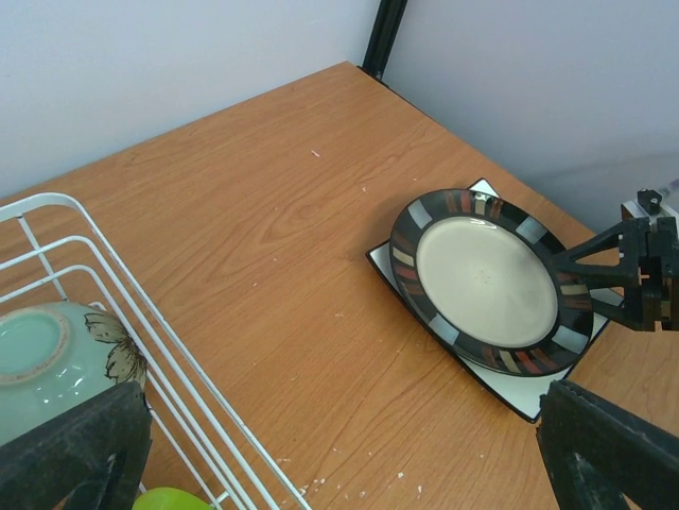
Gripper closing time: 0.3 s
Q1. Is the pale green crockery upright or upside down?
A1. It is upside down, with its base showing.

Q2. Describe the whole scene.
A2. A round plate with a dark, multicoloured patterned rim rests on a white, dark-edged square piece on a wood-grain table, with a black robotic gripper at its right edge. At the lower left, a white wire rack holds a pale green piece of crockery with a brown flower or leaf design, and something bright green is partly visible below it. Pale walls stand behind the table, and small white crumbs are scattered on its surface.

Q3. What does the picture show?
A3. A black robotic gripper is at the edge of a patterned round plate on a wooden table, with a white wire rack holding pale green crockery nearby.

Q4. Please tell me the depth of the pale grey-green cup at (42, 356) as seen from the camera. Round it.
A4. 0.25 meters

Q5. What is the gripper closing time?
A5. 0.3 s

Q6. Tell me the sideways distance I'd have to cover to line up with the pale grey-green cup at (42, 356). Round it.
A6. 0.18 meters left

Q7. how far is the hand from the plate at (488, 282) at the finger tips
Round it.
A7. 0.38 meters

